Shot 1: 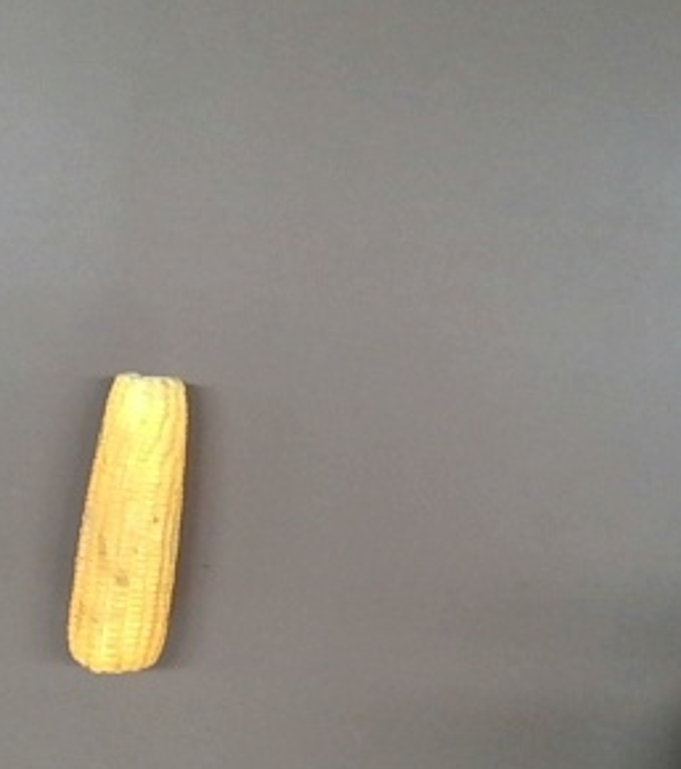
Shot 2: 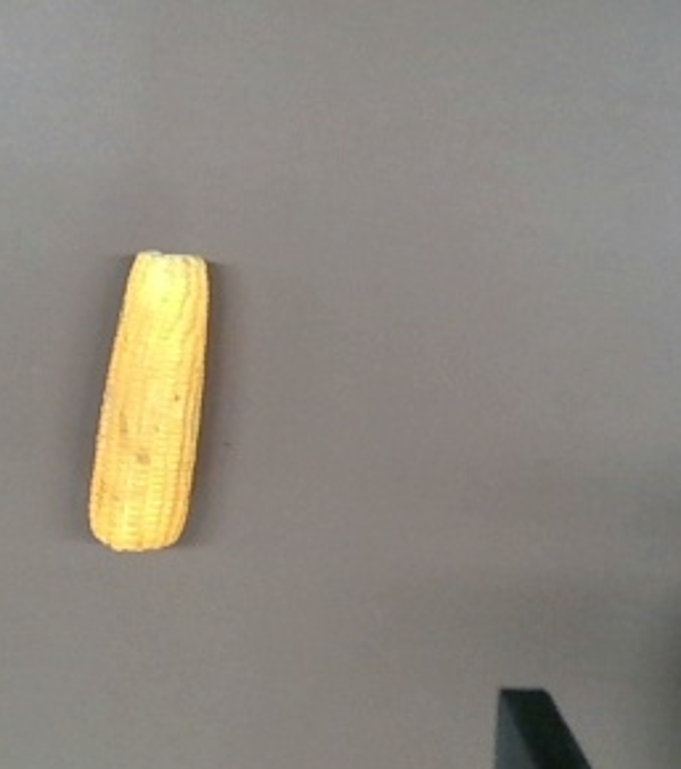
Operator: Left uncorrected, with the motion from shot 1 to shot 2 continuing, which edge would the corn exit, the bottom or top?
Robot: top
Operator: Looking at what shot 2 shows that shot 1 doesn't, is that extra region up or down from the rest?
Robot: down
